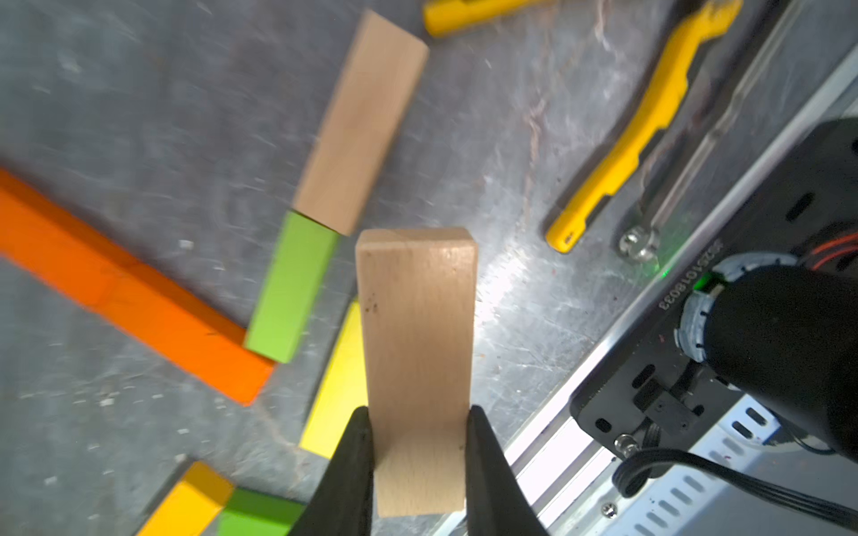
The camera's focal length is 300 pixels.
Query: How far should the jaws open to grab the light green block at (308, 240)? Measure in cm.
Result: About 2.7 cm
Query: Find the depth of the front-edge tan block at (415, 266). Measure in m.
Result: About 0.073 m
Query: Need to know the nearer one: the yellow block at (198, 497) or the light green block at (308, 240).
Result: The light green block
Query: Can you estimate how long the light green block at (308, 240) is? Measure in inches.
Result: About 3.0 in
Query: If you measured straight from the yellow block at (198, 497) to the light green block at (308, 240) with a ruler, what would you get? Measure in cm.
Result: About 16.5 cm
